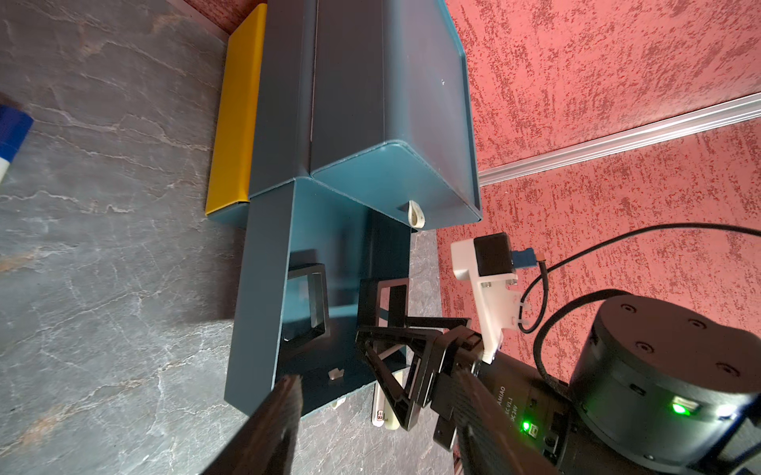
finger-to-yellow strip gap: 25.9 cm
